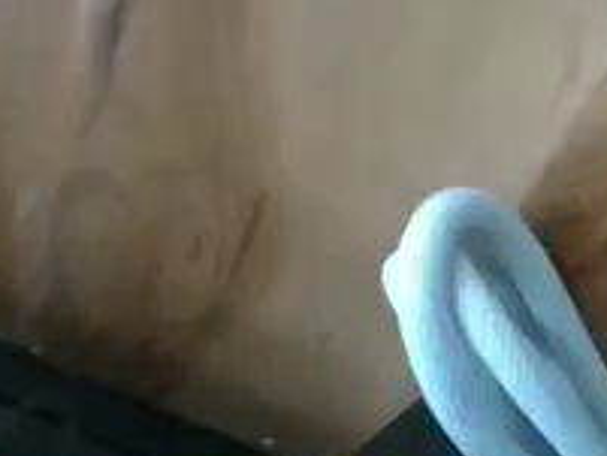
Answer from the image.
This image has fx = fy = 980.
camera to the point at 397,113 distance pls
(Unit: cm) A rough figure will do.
8
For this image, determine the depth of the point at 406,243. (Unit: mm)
83
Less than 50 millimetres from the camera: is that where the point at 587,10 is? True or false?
false
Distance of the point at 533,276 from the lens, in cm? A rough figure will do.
8
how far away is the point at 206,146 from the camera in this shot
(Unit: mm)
91
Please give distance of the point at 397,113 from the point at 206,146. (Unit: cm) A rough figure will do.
2
